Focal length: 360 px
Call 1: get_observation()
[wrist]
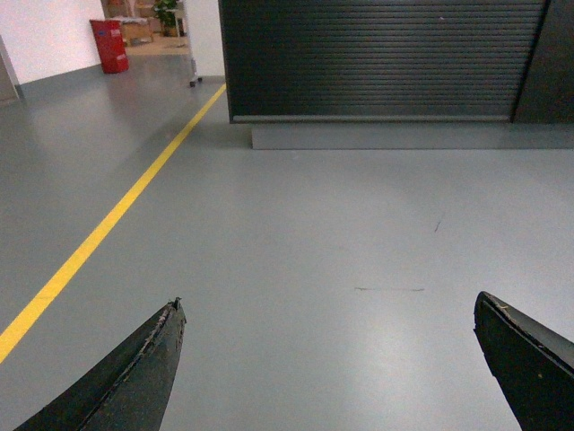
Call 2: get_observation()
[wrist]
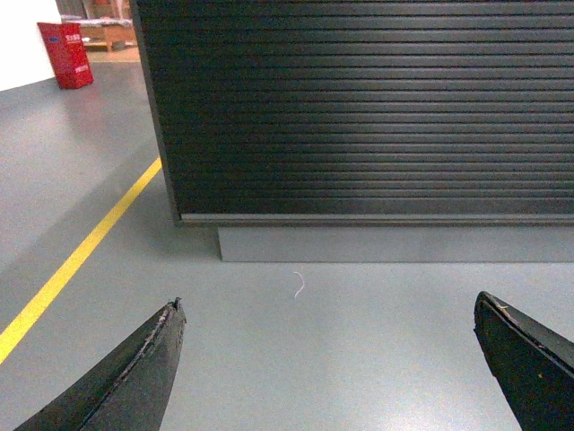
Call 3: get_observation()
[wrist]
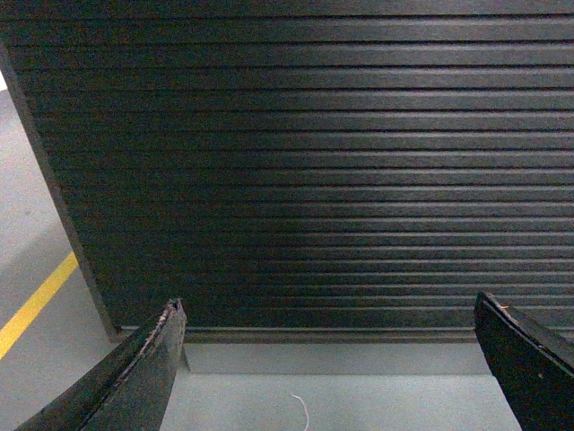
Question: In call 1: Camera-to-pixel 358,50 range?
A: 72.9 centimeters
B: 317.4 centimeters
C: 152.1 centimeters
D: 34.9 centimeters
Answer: C

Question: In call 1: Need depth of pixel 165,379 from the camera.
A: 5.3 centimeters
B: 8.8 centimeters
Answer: B

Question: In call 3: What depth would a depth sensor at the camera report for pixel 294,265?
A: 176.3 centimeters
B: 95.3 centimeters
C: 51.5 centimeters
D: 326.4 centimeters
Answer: C

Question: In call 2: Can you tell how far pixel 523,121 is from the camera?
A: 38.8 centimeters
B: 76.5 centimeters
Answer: B

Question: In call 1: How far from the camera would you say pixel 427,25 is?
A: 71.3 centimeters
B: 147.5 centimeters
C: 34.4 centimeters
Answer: B

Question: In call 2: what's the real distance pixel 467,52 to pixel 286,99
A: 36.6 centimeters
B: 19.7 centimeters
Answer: A

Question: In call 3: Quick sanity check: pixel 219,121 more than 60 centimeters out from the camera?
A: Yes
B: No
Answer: B

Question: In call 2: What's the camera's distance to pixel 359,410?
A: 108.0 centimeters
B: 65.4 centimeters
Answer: B

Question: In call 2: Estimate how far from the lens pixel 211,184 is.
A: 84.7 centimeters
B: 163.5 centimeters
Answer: A

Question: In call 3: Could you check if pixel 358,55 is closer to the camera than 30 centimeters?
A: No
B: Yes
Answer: A

